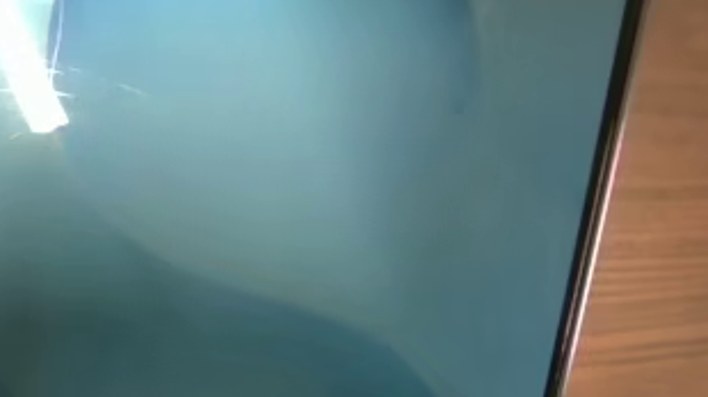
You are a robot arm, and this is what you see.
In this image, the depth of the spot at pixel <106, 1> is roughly 6.6 cm.
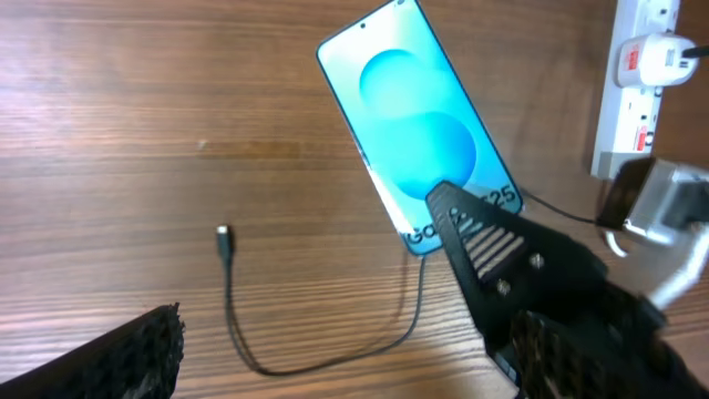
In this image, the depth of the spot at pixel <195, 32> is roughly 29.5 cm.
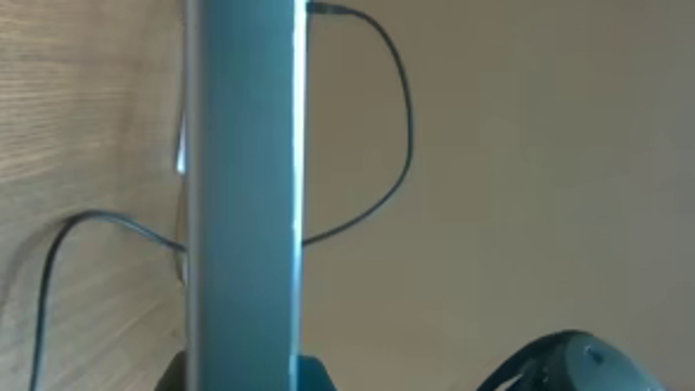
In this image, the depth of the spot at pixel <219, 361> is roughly 5.8 cm.
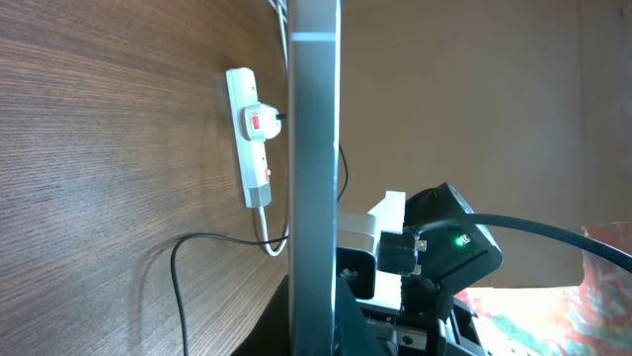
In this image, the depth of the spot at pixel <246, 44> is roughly 52.4 cm.
